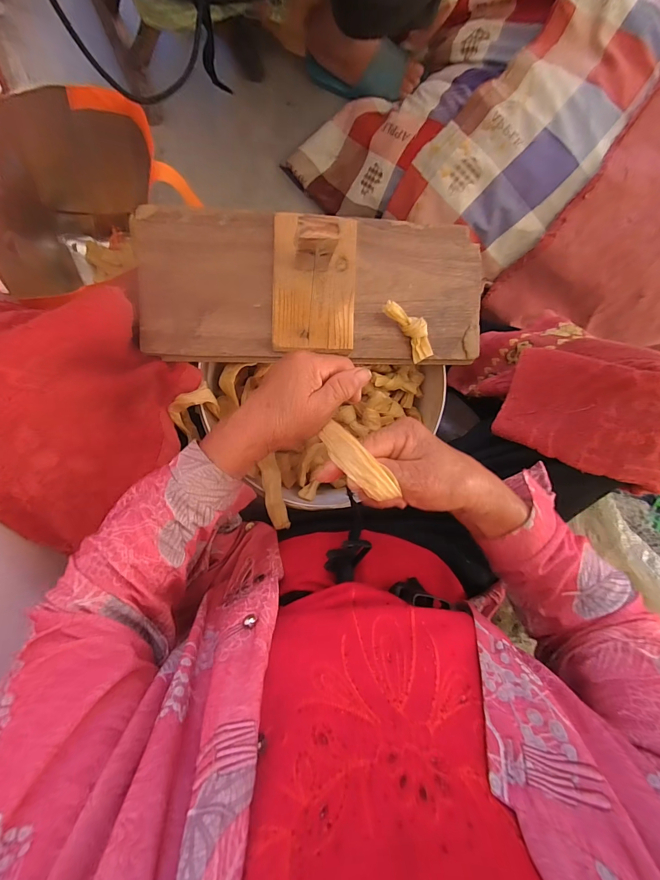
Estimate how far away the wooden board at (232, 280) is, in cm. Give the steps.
Endpoints: (136, 284), (481, 292)
Physical size ≈ 38.6 cm
Size in pixels = sqrt((481 - 136)^2 + (292 - 284)^2) = 345 px
Focal length ≈ 350 px
Depth = focal length * physical size / size in pixels = 350 * 38.6 / 345 = 39.2 cm
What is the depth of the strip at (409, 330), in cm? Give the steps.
Endpoints: (388, 300), (424, 362)
Physical size ≈ 8.2 cm
Size in pixels = sqrt((424 - 388)^2 + (362 - 300)^2) = 72 px
Depth = focal length * physical size / size in pixels = 350 * 8.2 / 72 = 39.9 cm
